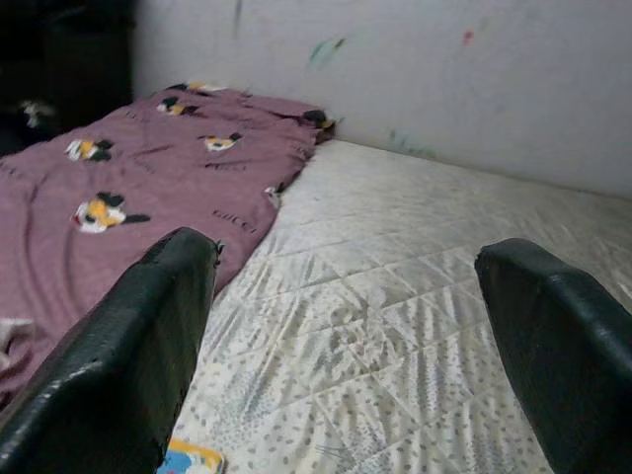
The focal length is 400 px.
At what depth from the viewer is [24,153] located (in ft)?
3.107

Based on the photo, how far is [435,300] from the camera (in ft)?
2.350

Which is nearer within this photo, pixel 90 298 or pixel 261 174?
pixel 90 298

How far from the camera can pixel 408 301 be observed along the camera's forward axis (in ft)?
2.302

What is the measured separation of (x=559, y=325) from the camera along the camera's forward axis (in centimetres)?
7.0

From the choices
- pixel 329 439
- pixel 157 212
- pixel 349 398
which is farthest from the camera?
pixel 157 212

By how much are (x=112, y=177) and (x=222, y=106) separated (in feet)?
1.788

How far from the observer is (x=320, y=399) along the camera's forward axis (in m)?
0.506

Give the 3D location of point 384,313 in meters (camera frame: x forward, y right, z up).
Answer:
(0.666, 0.114, -0.132)

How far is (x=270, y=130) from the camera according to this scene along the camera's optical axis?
125.0 cm

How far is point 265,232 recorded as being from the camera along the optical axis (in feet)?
2.675

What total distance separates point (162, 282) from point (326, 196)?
95.5 cm

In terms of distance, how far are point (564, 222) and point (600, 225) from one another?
114 mm

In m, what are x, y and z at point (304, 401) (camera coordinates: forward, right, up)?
(0.500, -0.014, -0.208)

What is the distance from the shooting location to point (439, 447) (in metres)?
0.473

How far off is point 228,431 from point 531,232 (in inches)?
35.00

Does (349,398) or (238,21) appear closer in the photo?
(349,398)

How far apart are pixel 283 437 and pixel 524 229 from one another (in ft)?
2.762

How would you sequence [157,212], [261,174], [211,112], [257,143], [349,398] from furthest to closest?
[211,112] > [257,143] > [261,174] > [157,212] > [349,398]

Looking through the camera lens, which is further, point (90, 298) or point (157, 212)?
point (157, 212)

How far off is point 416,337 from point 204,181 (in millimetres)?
585

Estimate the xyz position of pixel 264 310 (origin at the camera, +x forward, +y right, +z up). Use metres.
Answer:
(0.626, -0.080, -0.119)

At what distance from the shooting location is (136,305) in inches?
2.51
